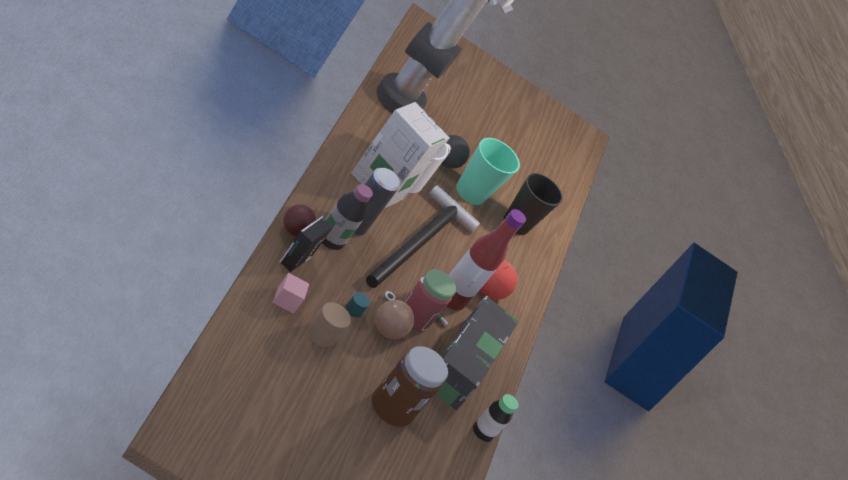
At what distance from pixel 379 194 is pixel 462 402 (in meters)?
0.395

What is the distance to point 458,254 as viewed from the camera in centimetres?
301.1

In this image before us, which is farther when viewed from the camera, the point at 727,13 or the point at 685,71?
the point at 727,13

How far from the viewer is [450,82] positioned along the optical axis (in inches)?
132.88

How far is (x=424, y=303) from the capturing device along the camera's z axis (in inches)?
108.79

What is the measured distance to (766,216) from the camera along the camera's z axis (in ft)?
17.356

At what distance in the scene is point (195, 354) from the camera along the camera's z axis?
251.3 cm

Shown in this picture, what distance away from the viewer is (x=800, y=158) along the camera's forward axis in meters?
5.552

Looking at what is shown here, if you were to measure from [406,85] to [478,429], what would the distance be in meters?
0.786

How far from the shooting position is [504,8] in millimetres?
3316

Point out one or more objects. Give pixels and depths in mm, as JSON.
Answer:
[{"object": "ball", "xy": [298, 218], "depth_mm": 2773}]

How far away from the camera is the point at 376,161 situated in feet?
9.718

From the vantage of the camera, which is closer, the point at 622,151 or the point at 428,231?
the point at 428,231

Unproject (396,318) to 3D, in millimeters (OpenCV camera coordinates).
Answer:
(-46, 132, 2717)

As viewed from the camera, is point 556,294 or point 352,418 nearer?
point 352,418

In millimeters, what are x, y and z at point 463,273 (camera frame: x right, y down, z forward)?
(70, 59, 2849)

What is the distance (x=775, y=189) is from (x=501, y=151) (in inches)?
99.47

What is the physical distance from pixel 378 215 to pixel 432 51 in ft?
1.347
